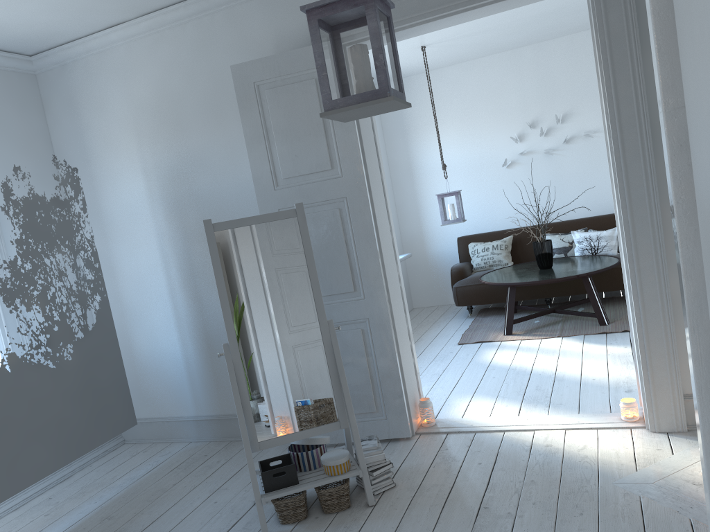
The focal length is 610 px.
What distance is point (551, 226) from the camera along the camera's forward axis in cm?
683

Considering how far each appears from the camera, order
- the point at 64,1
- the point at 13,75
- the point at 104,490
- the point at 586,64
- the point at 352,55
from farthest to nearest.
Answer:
the point at 586,64, the point at 13,75, the point at 104,490, the point at 64,1, the point at 352,55

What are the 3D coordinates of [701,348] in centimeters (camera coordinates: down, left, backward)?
(7, -33, -58)

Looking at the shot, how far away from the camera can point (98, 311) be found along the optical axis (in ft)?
12.7

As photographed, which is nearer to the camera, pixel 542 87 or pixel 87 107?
pixel 87 107

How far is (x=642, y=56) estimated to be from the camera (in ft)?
9.72

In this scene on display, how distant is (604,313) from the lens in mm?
5391

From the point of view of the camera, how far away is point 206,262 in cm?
407

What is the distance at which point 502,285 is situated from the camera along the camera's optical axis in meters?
5.54

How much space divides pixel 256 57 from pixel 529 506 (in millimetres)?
2866

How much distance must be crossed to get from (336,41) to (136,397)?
11.5 ft

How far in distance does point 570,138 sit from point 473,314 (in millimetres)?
2234

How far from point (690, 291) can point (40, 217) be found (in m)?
3.70

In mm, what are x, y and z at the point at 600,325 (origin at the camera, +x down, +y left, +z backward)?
(428, -2153, -5399)

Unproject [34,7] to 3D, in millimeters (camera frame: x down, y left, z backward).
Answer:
(-1487, 1769, -3392)

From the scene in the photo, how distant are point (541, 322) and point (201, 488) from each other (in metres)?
3.66

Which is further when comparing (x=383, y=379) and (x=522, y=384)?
(x=522, y=384)

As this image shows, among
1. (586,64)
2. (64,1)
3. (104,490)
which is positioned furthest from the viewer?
(586,64)

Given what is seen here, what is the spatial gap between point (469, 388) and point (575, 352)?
1006 millimetres

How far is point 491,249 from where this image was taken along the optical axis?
6884mm

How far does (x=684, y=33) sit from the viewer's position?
46 centimetres

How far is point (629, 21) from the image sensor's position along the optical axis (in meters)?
2.91

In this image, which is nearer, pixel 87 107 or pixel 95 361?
pixel 95 361
